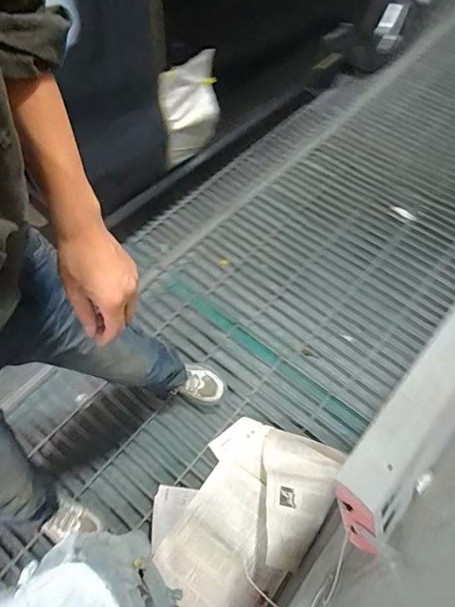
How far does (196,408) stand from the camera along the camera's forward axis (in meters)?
1.35

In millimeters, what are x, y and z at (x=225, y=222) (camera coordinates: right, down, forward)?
(-8, -319, 1768)

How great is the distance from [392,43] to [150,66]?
1.90 metres

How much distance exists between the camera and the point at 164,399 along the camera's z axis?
1360mm

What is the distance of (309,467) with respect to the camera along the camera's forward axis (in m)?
1.21

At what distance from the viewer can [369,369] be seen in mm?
1440

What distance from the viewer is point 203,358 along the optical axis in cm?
142.6

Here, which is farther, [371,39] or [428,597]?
[371,39]

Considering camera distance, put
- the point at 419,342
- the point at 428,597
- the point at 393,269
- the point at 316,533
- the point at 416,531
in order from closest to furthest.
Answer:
the point at 428,597 < the point at 416,531 < the point at 316,533 < the point at 419,342 < the point at 393,269

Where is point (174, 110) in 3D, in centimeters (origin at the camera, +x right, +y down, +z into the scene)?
(-15.8, -56.9, 132.5)

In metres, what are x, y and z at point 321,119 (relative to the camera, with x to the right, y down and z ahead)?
(0.456, -0.892, 2.199)

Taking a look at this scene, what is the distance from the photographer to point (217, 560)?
1083 mm

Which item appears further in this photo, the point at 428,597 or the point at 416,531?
the point at 416,531

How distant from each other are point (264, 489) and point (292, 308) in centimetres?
63.0

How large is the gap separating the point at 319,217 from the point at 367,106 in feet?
2.96

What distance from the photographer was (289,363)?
1.44 meters

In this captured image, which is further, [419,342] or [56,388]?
[419,342]

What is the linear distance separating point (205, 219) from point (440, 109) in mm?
1486

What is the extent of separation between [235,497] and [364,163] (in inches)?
63.69

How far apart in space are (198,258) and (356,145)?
1065 millimetres

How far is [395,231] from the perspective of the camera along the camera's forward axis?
180.5cm

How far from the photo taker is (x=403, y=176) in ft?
6.74

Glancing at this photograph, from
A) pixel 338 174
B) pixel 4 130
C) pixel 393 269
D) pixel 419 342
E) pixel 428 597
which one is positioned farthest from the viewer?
pixel 338 174
